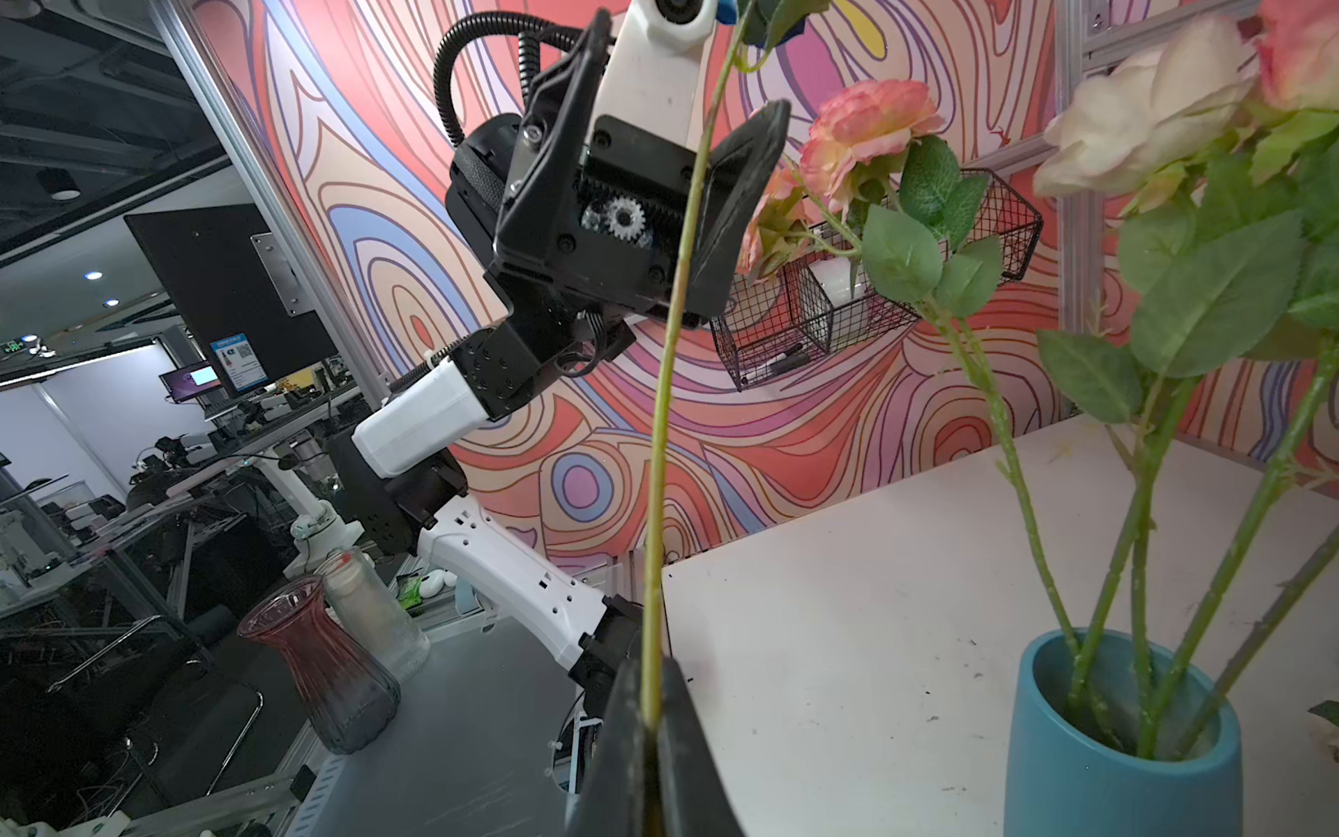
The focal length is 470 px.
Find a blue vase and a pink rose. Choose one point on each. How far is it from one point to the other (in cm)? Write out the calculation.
Blue vase: pixel (1076, 789), depth ≈ 21.9 cm
Pink rose: pixel (867, 123), depth ≈ 26.6 cm
Offset across the image ≈ 32.7 cm
Depth offset = 26.6 - 21.9 = 4.7 cm
Straight-line distance = √(offset across the image² + depth offset²) = √(32.7² + 4.7²) = 33.0 cm
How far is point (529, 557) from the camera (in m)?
0.475
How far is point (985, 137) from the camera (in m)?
0.636
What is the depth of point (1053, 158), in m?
0.245
